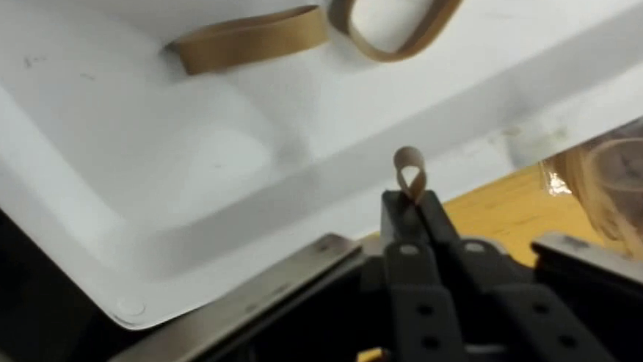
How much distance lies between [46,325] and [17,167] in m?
0.097

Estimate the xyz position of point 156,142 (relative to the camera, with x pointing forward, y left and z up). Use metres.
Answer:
(0.234, 0.072, 0.017)

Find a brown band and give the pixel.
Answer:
(409, 156)

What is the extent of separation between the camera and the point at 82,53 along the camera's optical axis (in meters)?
0.216

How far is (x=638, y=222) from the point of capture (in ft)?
0.825

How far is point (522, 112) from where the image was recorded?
21.6cm

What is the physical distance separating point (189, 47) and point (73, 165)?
87 millimetres

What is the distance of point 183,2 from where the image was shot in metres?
0.204

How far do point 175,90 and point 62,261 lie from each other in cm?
10.9

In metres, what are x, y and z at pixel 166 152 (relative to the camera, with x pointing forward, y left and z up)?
(0.236, 0.068, 0.013)

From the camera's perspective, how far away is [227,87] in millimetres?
220

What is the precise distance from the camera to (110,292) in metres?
0.271

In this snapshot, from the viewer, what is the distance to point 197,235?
0.256 metres

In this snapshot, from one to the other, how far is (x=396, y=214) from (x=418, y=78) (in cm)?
8.1

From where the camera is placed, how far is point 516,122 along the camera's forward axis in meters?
0.219

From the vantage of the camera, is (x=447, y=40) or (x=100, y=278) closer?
(x=447, y=40)

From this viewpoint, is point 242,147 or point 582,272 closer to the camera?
point 582,272

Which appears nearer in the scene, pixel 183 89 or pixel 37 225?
pixel 183 89
